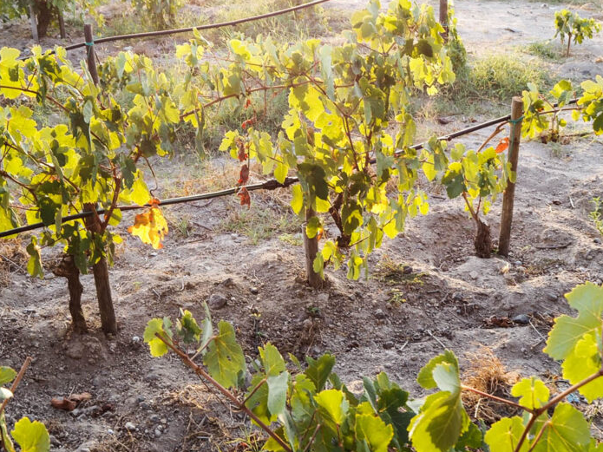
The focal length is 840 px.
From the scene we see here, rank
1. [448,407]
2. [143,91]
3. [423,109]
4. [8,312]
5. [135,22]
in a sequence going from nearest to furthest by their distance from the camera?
[448,407] < [143,91] < [8,312] < [423,109] < [135,22]

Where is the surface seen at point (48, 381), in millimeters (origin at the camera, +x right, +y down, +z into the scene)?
(-1210, 744, 3973)

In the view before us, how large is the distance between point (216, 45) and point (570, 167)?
4.72 m

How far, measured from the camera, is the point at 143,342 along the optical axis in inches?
167

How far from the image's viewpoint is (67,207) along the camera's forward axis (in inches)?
157

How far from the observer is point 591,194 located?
582cm

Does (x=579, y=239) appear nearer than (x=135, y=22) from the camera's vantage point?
Yes

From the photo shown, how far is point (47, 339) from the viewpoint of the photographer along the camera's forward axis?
426 centimetres

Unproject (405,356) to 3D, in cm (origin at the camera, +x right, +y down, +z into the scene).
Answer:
(52, 65, 410)

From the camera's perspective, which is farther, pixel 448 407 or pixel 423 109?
pixel 423 109

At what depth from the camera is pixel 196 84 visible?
13.8ft

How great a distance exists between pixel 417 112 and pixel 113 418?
14.8 feet

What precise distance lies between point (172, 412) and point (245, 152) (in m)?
1.38

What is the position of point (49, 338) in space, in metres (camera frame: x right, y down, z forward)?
(-1.28, 0.58, 4.26)

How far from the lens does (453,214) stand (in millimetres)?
5577

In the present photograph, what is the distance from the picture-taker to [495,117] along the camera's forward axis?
7319 millimetres

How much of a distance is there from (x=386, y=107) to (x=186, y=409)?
1698 millimetres

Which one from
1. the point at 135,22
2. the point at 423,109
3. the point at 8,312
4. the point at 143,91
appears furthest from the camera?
the point at 135,22

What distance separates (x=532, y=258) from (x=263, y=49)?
211 cm

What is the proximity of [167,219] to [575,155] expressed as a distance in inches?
126

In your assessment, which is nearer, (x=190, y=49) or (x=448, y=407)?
(x=448, y=407)

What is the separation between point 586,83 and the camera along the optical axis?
4.74 meters

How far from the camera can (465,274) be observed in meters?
4.83
